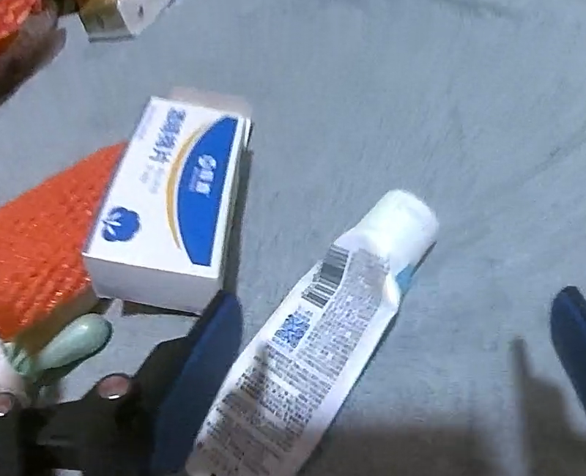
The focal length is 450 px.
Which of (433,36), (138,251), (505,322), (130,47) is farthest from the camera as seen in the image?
(130,47)

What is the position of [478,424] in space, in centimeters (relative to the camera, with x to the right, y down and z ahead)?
(5.6, 6.3, 12.8)

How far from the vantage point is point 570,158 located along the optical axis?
17.9 centimetres

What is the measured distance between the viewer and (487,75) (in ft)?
0.770

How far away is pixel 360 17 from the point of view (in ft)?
1.041

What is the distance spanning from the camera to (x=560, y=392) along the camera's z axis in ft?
0.404

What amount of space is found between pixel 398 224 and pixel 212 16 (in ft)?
1.224

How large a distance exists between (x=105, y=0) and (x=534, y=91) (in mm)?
507

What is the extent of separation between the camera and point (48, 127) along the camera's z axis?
15.72 inches

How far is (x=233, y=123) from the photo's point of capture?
226 mm

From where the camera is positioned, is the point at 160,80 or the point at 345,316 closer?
the point at 345,316

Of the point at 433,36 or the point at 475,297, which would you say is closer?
the point at 475,297

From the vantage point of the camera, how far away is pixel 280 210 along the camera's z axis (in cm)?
22.0

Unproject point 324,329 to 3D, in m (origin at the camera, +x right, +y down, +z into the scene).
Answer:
(0.011, 0.033, 0.163)

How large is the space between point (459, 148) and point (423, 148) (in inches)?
0.72

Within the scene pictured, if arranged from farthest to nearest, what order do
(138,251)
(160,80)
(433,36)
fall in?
(160,80) → (433,36) → (138,251)

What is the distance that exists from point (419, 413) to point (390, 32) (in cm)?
26.0

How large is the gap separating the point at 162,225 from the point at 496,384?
137mm

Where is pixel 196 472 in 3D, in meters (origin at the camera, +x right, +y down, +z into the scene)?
(-0.040, 0.087, 0.149)

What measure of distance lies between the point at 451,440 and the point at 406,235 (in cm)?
7.6

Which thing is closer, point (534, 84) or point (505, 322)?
point (505, 322)

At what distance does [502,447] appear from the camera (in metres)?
0.121

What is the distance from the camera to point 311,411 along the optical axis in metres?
0.149
